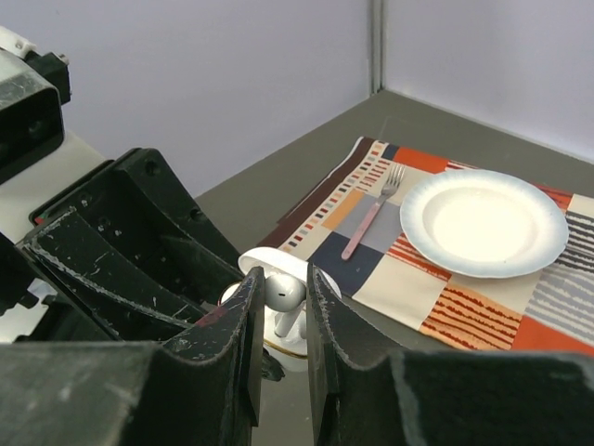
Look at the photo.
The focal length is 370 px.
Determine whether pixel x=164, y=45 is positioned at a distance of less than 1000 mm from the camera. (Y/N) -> Y
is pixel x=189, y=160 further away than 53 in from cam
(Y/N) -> N
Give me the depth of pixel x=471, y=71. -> 70.3 cm
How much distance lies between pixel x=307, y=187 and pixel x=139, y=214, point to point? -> 48.3 cm
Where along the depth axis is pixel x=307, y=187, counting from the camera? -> 65.8 cm
